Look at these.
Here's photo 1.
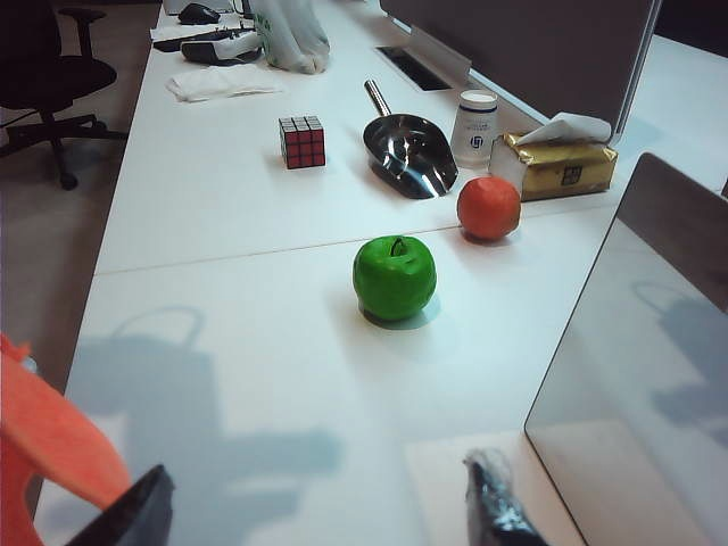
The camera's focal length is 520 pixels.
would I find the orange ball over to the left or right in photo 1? right
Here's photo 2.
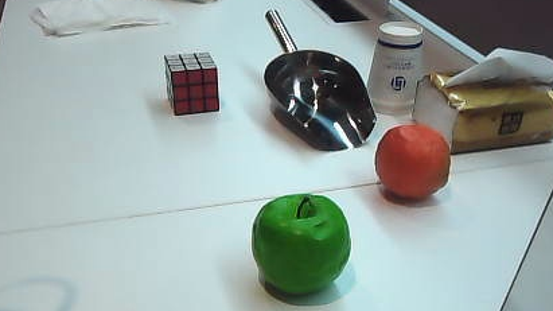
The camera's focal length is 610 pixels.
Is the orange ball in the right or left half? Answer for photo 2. right
